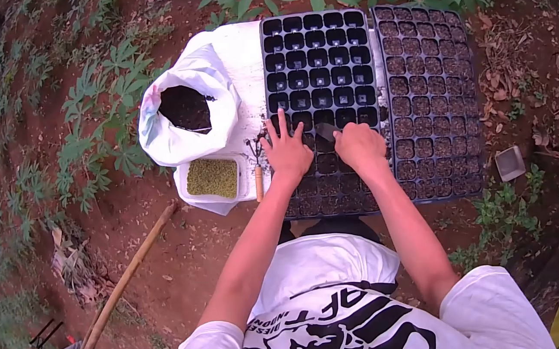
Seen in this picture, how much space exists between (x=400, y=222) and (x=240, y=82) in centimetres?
53.0

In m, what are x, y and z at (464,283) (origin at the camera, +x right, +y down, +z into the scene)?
(0.236, 0.140, 0.257)

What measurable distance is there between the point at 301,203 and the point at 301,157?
0.515ft

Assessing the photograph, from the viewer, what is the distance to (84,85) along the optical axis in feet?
2.657

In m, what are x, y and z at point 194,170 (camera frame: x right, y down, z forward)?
(-0.233, -0.013, 0.704)

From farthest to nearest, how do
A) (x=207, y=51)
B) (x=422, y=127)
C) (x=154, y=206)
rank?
(x=154, y=206) > (x=207, y=51) > (x=422, y=127)

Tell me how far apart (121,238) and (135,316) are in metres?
0.840

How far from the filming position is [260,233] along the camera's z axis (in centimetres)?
41.8

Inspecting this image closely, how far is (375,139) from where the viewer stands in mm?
442

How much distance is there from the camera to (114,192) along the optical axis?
172.0cm

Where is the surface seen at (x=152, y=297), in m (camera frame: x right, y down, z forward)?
(-1.057, 0.992, 1.830)

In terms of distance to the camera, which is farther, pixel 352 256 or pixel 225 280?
pixel 352 256

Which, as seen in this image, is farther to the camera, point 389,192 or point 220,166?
point 220,166

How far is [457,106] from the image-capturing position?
0.547m

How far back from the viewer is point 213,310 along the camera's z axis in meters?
0.316

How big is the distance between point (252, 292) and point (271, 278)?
11.3cm

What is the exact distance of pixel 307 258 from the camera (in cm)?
48.3

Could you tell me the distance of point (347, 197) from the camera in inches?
24.53

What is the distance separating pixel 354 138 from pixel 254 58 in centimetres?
41.7

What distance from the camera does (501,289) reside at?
205 mm

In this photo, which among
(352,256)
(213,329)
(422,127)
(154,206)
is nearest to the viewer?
(213,329)

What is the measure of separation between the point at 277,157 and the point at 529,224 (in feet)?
3.380

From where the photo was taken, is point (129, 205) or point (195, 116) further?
point (129, 205)
